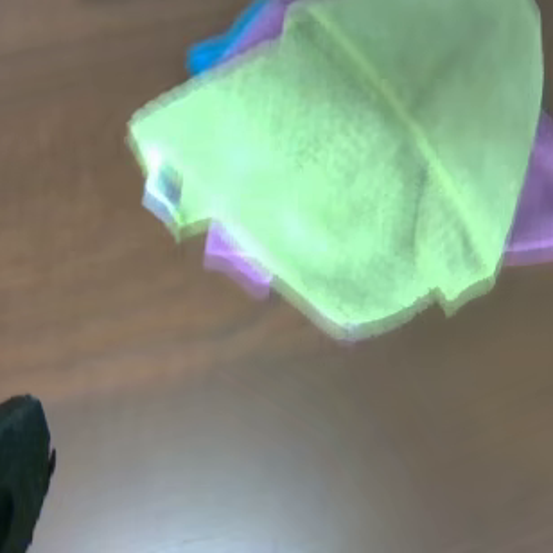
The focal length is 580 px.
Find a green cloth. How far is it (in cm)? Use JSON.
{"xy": [345, 142], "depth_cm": 28.3}
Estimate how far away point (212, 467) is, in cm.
32.8
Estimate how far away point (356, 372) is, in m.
0.334
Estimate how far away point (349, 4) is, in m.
0.279
